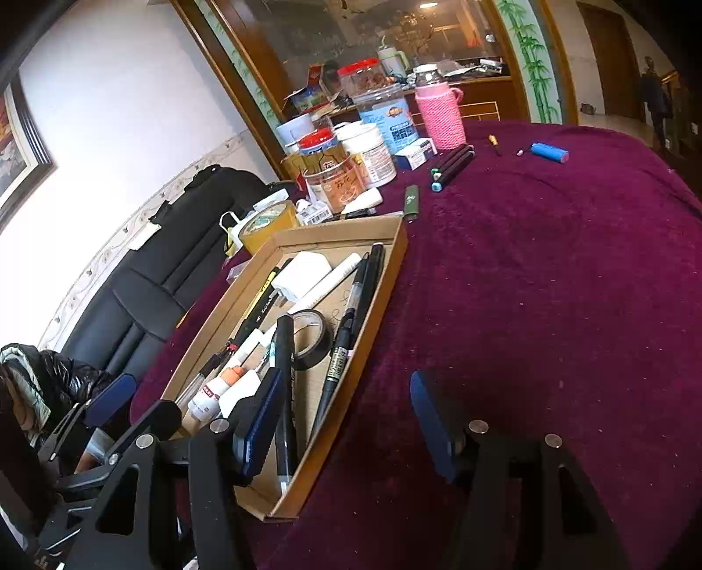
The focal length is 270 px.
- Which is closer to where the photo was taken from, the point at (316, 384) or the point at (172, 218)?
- The point at (316, 384)
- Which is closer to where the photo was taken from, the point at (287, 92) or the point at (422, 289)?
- The point at (422, 289)
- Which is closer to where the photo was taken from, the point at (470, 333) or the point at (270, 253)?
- The point at (470, 333)
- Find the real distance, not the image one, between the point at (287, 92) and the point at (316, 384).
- 169.1 centimetres
